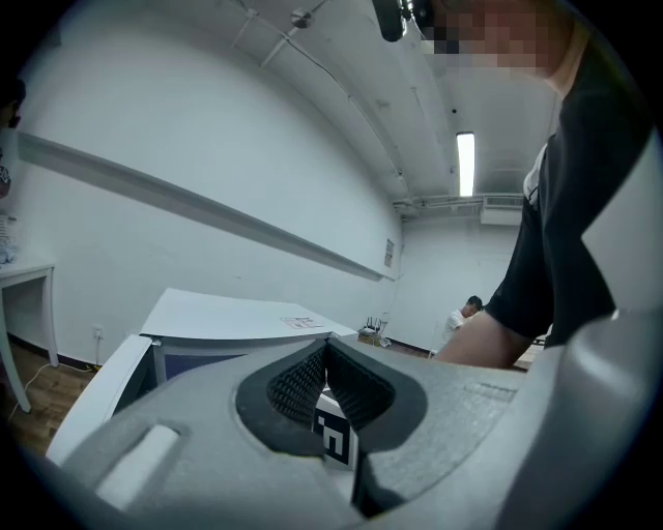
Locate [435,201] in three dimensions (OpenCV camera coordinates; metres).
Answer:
(2.187, -1.267, 2.725)

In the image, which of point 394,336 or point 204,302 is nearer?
point 204,302

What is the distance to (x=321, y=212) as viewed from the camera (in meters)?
1.661

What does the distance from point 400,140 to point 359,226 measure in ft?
4.802

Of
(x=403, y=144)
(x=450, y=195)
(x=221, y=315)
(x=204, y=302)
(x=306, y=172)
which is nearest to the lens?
(x=221, y=315)

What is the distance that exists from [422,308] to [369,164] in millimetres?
3048

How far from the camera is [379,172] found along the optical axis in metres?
2.409

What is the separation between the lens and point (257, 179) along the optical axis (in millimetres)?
1112

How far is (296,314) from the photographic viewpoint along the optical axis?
44.6 cm

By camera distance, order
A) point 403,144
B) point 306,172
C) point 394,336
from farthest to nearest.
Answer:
point 394,336
point 403,144
point 306,172

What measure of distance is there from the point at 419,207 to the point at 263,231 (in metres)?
3.026

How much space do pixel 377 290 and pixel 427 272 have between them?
48.42 inches

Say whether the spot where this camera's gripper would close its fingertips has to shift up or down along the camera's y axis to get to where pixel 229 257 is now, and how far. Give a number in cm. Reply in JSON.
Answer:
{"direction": "up", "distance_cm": 10.1}

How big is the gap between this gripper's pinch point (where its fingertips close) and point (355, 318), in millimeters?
2694

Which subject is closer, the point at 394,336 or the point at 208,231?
the point at 208,231

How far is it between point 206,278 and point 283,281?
0.710 m

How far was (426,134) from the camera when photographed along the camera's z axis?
5.240 feet

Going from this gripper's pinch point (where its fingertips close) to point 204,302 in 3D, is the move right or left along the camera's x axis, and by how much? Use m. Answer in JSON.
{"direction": "left", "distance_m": 0.302}

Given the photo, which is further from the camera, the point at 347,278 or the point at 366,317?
the point at 366,317

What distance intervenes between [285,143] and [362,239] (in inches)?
62.75

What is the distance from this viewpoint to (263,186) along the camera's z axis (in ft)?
3.801

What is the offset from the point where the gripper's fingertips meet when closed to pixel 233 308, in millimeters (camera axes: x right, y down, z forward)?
(-237, 58, 227)

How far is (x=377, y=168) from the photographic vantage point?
2.329 metres

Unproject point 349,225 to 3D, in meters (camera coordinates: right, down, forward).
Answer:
(0.280, -0.509, 2.052)

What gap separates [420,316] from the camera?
9.908 feet

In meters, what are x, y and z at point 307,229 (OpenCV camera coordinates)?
(-0.215, -0.337, 1.531)

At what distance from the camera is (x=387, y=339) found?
10.983ft
